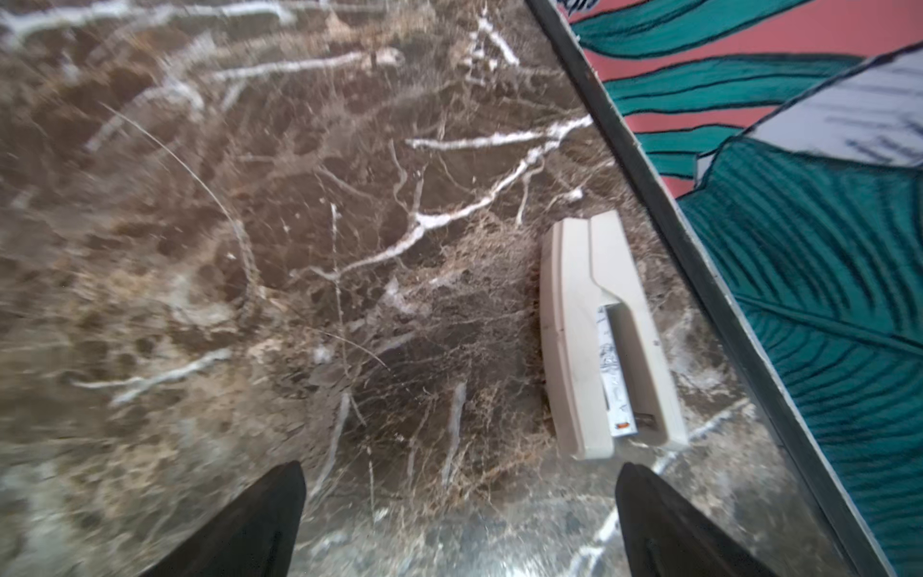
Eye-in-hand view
Query: Move the jaws to point at the cream stapler at (607, 334): how far each way?
(A) 6.7 cm right, 0.8 cm up (B) 6.7 cm left, 0.8 cm up
Result: (A)
Query: Along the approach vector, what's the offset from the TCP to the cream stapler at (607, 334)?
(A) 56.8 cm (B) 12.9 cm (C) 27.1 cm (D) 6.1 cm
Result: (D)
